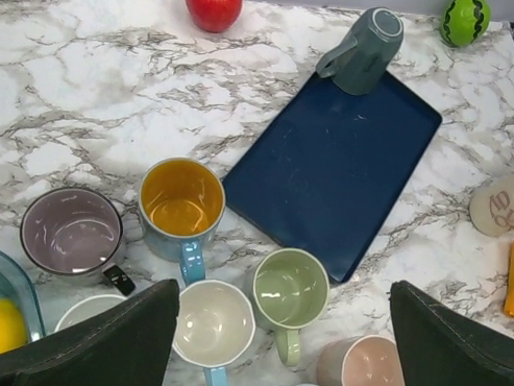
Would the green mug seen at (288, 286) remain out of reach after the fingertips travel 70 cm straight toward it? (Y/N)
N
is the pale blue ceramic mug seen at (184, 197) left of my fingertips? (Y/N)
Y
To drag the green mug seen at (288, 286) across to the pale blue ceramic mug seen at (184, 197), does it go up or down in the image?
Up
